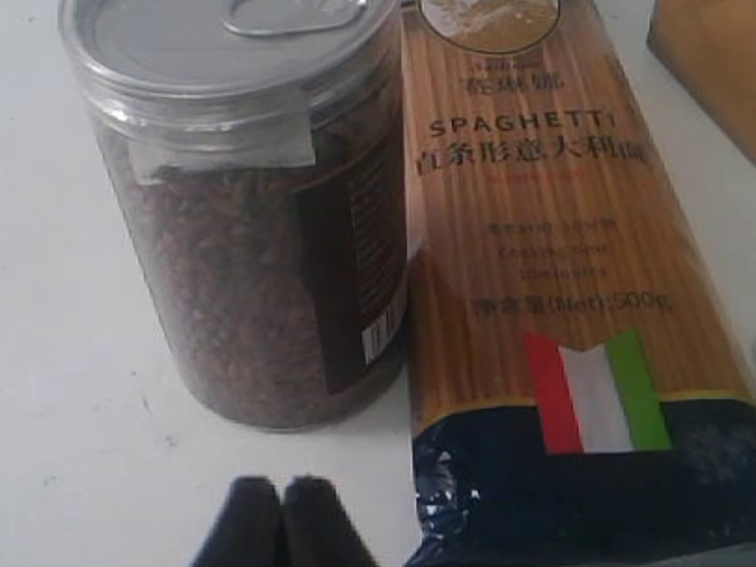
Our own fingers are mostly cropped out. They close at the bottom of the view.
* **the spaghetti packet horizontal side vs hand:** right
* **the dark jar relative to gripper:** left: 0.7 centimeters / up: 2.0 centimeters / forward: 9.2 centimeters
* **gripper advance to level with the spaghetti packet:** 15.4 centimeters
